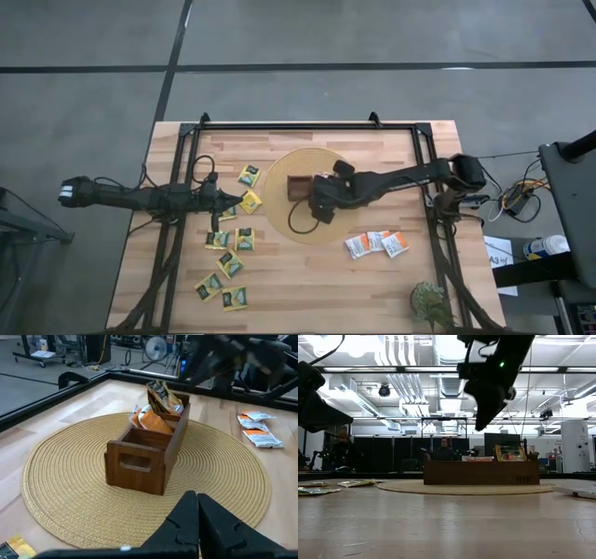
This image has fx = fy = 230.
Question: Is the gripper going to be short of the wooden tray at [146, 455] even after moving 80 millimeters in the direction it points?
Answer: yes

Question: Is the wooden tray at [146, 455] positioned to the left or right of the gripper in this frame?
Answer: left

